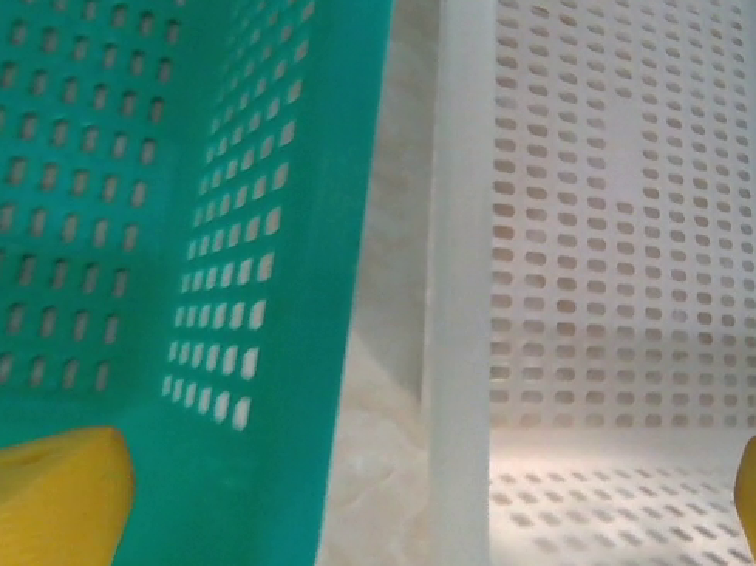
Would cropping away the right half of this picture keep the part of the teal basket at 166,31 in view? yes
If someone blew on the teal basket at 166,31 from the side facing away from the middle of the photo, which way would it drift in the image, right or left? right
